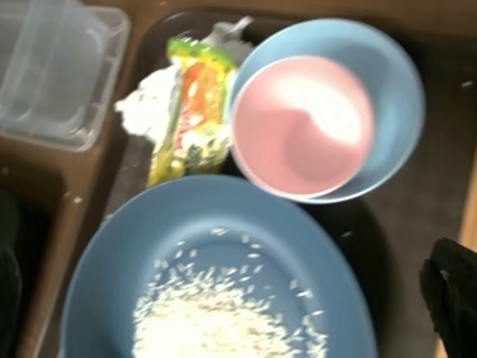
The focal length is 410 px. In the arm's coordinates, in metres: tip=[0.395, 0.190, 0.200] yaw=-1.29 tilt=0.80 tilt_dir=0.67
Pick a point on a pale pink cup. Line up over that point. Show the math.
Pale pink cup: at (303, 109)
Spot straight below the gripper: (319, 263)
Gap right in the picture ≈ 0.004 m
Gap up in the picture ≈ 0.082 m
Picture right, in the arm's axes = (cos(yaw), sin(yaw)) = (cos(-1.29), sin(-1.29)) = (0.277, -0.961)
Picture up, in the arm's axes = (-sin(yaw), cos(yaw)) = (0.961, 0.277)
Move = gap right × picture right + gap up × picture up = 0.004 × (0.277, -0.961) + 0.082 × (0.961, 0.277) = (0.080, 0.019) m
Goal = tip + move = (0.395, 0.190) + (0.080, 0.019) = (0.475, 0.209) m
Length of the move = √(0.080² + 0.019²) = 0.082 m
Lined up already (within 0.02 m)? 0.082 ≥ 0.02, so no
